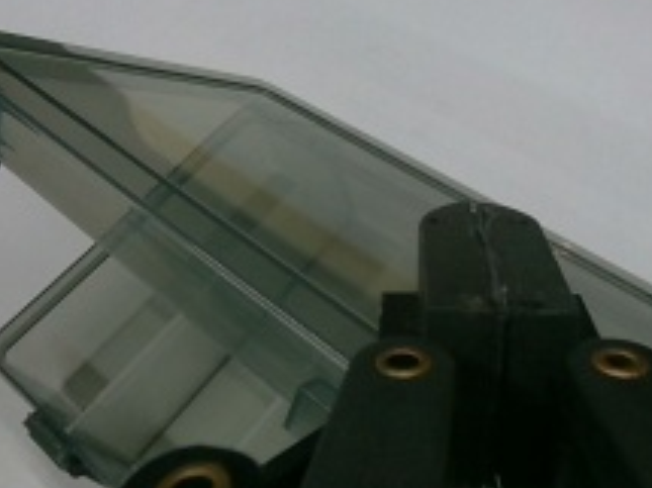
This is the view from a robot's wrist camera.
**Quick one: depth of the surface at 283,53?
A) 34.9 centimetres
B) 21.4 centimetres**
A) 34.9 centimetres

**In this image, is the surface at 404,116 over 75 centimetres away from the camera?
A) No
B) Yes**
A) No

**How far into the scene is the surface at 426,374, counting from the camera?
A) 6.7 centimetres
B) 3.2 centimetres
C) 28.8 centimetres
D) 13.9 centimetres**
A) 6.7 centimetres

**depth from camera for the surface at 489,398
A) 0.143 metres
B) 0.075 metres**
B) 0.075 metres

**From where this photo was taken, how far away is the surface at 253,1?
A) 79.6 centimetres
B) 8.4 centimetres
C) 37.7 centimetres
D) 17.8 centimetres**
C) 37.7 centimetres

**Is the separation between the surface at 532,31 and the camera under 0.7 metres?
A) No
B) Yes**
B) Yes

